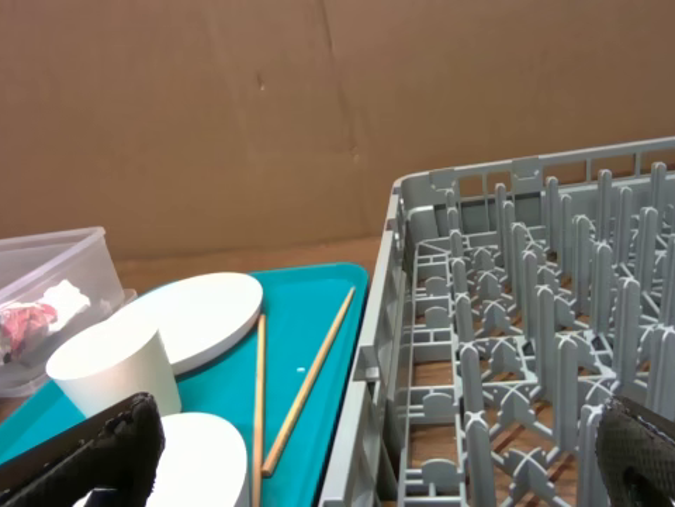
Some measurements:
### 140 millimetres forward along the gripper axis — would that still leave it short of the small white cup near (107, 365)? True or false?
true

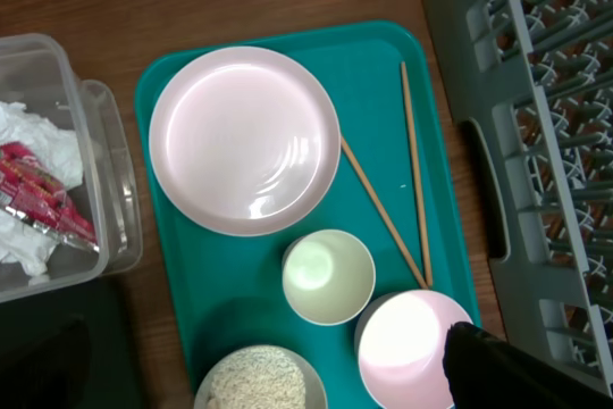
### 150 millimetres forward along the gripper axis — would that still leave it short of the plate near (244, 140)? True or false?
true

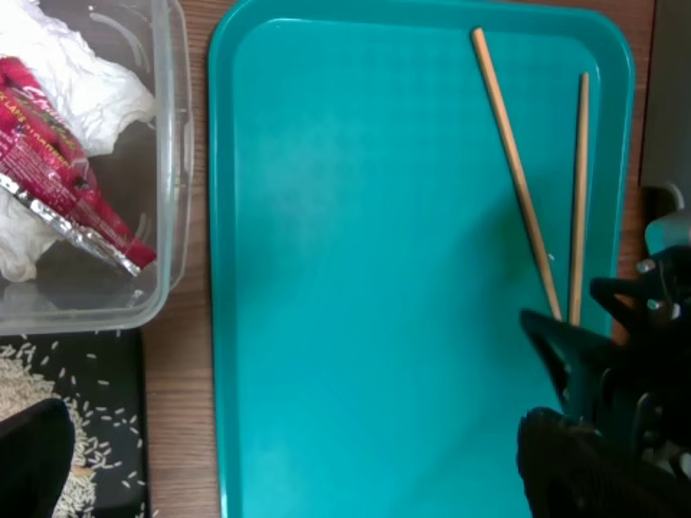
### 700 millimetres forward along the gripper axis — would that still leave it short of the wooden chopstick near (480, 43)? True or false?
false

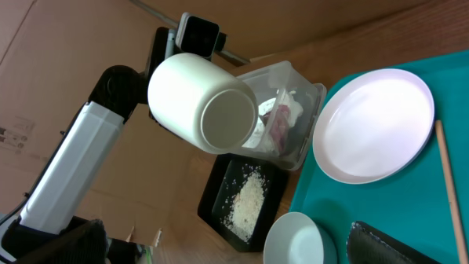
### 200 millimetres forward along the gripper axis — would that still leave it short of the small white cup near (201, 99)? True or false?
false

